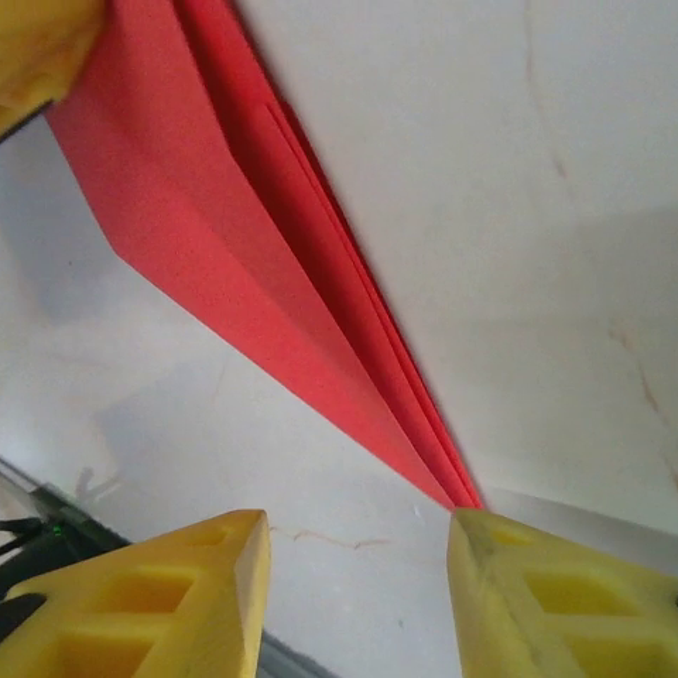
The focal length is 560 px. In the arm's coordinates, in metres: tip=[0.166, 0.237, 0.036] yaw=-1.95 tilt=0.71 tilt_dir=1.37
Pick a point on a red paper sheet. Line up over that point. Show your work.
Red paper sheet: at (195, 168)
Going straight down, the gripper lands at: (441, 455)
Error right in the image ≈ -0.069 m
Error up in the image ≈ 0.044 m
Image right, in the arm's axes = (cos(yaw), sin(yaw)) = (cos(-1.95), sin(-1.95)) = (-0.370, -0.929)
Image up, in the arm's axes = (-sin(yaw), cos(yaw)) = (0.929, -0.370)
Move = error right × image right + error up × image up = -0.069 × (-0.370, -0.929) + 0.044 × (0.929, -0.370) = (0.066, 0.048) m
Goal = tip + move = (0.166, 0.237) + (0.066, 0.048) = (0.232, 0.285) m
Length of the move = √(0.066² + 0.048²) = 0.082 m
Lined up before moving (within 0.02 m)? 0.082 ≥ 0.02, so no
